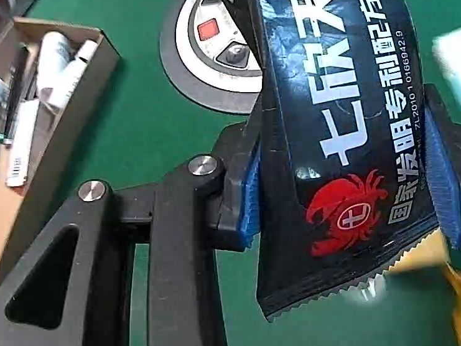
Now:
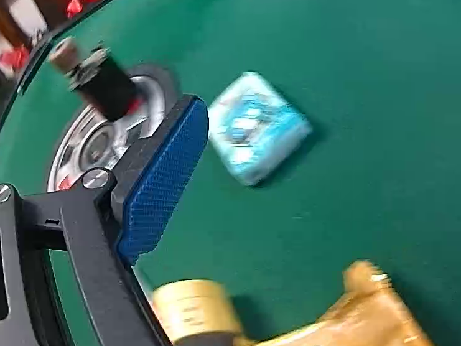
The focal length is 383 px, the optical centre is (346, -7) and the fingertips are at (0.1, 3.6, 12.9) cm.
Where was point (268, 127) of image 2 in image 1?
out of view
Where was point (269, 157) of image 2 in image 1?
out of view
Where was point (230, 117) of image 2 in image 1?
out of view
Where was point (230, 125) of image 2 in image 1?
out of view
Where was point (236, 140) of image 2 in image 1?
out of view
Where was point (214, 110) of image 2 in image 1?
[456, 41]
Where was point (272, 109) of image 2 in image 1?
out of view
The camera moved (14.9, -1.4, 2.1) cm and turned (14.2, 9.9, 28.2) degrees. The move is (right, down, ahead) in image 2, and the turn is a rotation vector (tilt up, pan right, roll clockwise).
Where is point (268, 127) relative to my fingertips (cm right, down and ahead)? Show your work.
Match in image 1: out of view, so can't triangulate
Estimated depth ≈ 23.1 cm
Right of the camera ≈ -5.0 cm
Down from the camera ≈ 8.6 cm
Offset = (right, down, depth) − fingertips = (-5.0, 8.6, 23.1) − (0.1, 3.6, 12.9) = (-5.1, 5.0, 10.2) cm
Between the fingers? no
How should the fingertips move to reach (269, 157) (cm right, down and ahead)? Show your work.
Match in image 1: out of view, so can't triangulate
Estimated depth ≈ 22.2 cm
Right of the camera ≈ -4.8 cm
Down from the camera ≈ 10.3 cm
Offset = (right, down, depth) − fingertips = (-4.8, 10.3, 22.2) − (0.1, 3.6, 12.9) = (-4.9, 6.7, 9.3) cm
Between the fingers? no
